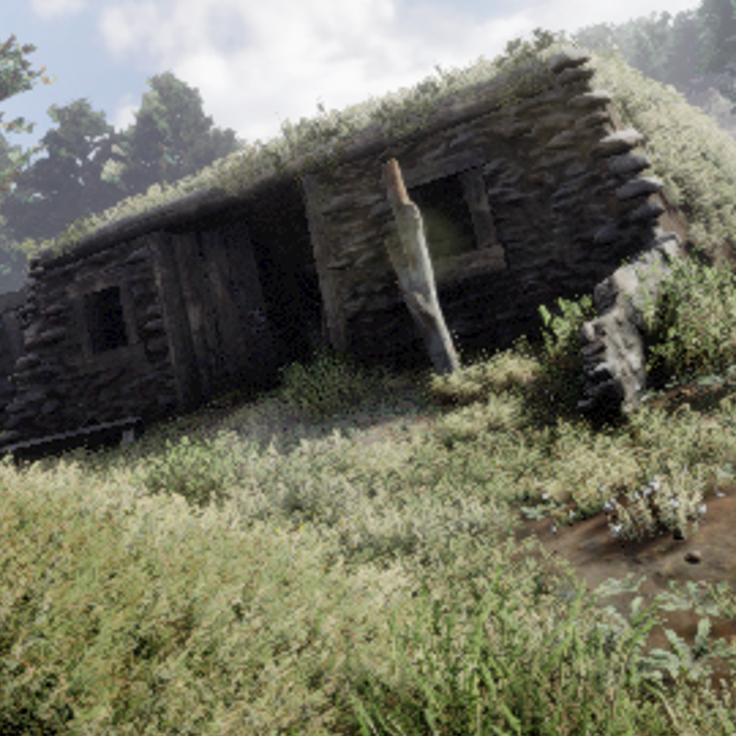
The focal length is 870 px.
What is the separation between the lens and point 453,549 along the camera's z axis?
4.34m

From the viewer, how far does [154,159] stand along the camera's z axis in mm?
49291

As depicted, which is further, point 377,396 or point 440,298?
point 440,298

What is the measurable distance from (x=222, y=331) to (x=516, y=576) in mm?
8269

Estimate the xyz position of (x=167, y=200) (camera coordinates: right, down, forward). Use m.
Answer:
(-2.75, -2.32, 11.86)

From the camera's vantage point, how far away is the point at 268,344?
11.9 meters

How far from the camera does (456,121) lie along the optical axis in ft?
30.9

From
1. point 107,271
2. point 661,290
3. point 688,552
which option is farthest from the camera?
point 107,271

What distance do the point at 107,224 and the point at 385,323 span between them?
15.3 ft

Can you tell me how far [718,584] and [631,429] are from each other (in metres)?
2.13

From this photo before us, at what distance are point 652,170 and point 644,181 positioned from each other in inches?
22.3

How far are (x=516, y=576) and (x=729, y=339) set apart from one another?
3310 mm

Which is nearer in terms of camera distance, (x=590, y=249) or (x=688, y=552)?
(x=688, y=552)

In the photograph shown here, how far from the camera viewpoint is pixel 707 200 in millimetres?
9568

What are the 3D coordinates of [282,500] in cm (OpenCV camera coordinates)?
(-62, 93, 627)

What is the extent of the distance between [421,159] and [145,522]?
727 cm

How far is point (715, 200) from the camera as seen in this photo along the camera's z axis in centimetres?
934

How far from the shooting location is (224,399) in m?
11.3

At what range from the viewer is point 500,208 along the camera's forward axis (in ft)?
30.6

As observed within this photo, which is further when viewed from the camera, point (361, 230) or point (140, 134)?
point (140, 134)

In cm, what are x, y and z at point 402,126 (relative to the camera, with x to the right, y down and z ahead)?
(37, -271, 961)

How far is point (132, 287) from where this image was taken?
1218 cm

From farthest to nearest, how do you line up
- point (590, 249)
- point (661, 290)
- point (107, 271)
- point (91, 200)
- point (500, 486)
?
1. point (91, 200)
2. point (107, 271)
3. point (590, 249)
4. point (661, 290)
5. point (500, 486)
